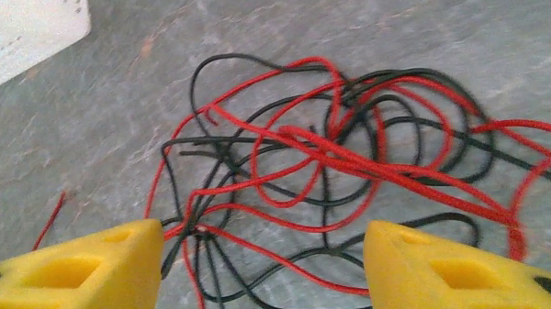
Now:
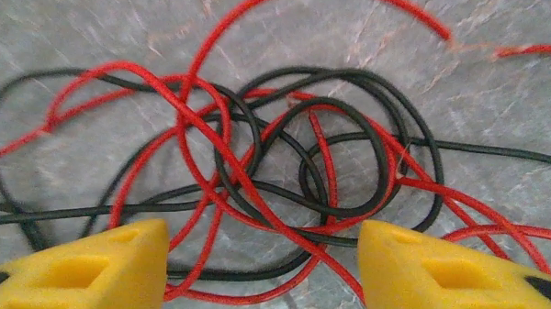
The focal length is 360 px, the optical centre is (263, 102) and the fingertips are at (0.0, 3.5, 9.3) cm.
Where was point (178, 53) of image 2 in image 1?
[404, 29]
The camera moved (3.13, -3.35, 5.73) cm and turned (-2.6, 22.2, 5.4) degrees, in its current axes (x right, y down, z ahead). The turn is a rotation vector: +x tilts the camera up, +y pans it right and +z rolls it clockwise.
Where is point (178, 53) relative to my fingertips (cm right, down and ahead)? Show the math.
Same point in image 1: (404, 29)
Lens distortion: small
Without the rotation = (404, 29) rotated by (2.6, -22.2, -5.4) degrees = (251, 11)
Disparity in x = 251 - 178 = 73 px
Pixels from centre = 251 - 263 = -12 px
Depth = (focal length × move right - pixels from centre × move ahead) / disparity = (360 × 3.13 - (-12) × 5.73) / 73 = (1126.8 - (-68.76)) / 73 = 1195.56 / 73 = 16.4 cm
Right of the camera = (x - centre x) × depth / focal length = (178 - 263) × 16.4 / 360 = -3.9 cm
Down from the camera = (y - centre y) × depth / focal length = (53 - 102) × 16.4 / 360 = -2.2 cm
From the fingertips = (right, down, depth) - fingertips = (-3.9, -2.2, 16.4) - (0.0, 3.5, 9.3) = (-3.9, -5.7, 7.1) cm
Between the fingers? no
